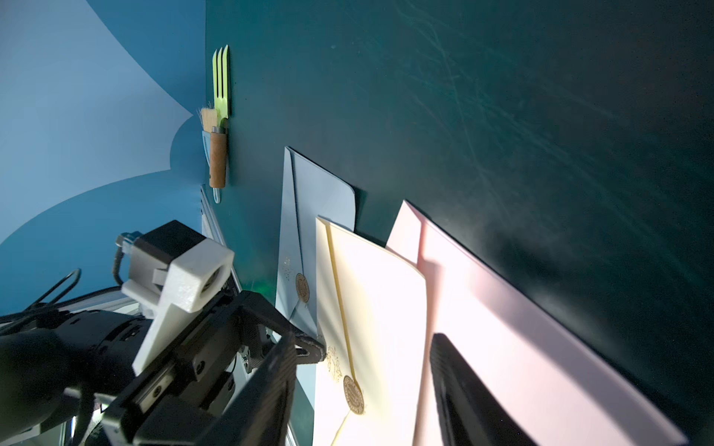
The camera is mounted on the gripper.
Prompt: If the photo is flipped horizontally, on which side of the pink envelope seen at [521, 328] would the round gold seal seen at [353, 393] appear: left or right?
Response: Right.

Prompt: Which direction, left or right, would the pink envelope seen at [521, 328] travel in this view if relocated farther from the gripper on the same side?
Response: Right.

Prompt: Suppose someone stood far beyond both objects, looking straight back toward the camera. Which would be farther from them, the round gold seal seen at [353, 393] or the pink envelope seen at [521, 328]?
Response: The pink envelope.

